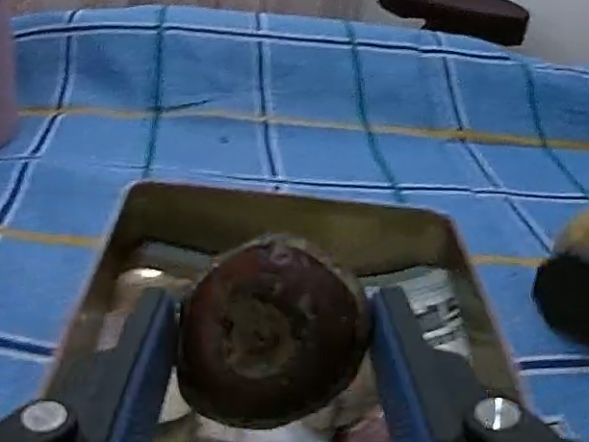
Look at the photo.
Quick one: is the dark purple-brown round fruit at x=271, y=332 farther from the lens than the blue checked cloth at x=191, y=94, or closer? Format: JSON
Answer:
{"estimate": "closer"}
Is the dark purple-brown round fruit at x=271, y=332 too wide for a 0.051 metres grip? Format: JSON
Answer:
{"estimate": false}
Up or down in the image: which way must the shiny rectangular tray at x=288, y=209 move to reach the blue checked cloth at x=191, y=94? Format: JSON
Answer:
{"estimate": "up"}
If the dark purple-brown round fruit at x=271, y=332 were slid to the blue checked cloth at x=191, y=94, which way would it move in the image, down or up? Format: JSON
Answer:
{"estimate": "up"}
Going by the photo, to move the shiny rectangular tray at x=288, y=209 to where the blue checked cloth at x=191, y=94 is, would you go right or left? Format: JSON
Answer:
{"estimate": "left"}
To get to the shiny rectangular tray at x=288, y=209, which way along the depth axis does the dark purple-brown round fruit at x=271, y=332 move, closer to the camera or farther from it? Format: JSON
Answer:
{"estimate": "farther"}
